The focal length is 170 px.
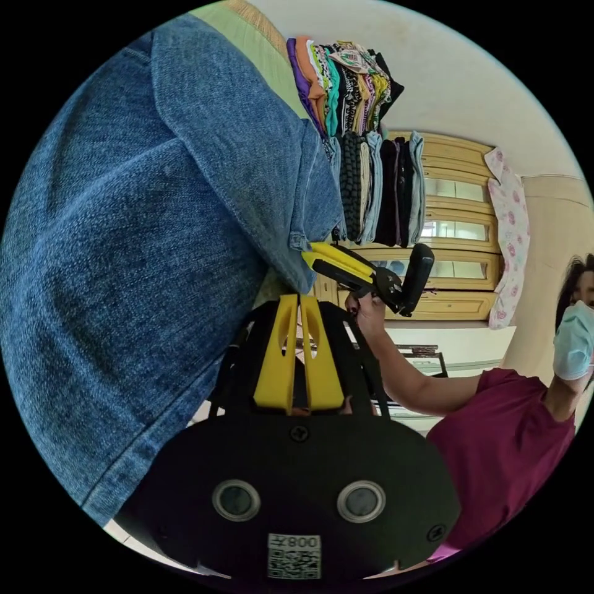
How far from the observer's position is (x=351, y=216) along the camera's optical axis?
1.979 ft

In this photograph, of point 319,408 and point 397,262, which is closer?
point 319,408

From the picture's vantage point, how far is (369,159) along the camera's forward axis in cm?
49.8

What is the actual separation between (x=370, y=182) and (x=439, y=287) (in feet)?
4.708

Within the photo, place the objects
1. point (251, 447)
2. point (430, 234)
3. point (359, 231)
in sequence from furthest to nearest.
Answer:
point (430, 234) > point (359, 231) > point (251, 447)

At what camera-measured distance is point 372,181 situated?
0.538 m

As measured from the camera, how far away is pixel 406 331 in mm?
1668

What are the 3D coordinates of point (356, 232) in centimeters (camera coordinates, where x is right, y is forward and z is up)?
(22.7, 62.8, 27.1)

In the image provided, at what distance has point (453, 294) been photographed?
133.1 centimetres

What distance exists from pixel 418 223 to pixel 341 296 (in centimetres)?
127.2

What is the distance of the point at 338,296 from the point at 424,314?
0.994 metres

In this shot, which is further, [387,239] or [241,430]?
[387,239]

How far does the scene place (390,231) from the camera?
612mm

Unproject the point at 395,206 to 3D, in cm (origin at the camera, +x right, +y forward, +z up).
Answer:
(37.5, 55.3, 36.7)

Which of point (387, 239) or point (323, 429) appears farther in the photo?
point (387, 239)

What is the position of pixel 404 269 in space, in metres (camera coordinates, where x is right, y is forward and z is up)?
(1.031, 1.503, 0.323)

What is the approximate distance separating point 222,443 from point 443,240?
193.9cm

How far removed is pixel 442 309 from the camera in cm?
147.7

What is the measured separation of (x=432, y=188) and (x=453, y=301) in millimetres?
1112

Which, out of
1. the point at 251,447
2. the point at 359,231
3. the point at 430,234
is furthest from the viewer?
the point at 430,234

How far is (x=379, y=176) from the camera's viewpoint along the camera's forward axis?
1.711 feet

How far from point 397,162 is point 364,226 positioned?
0.298 m

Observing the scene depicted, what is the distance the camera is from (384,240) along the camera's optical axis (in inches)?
25.36
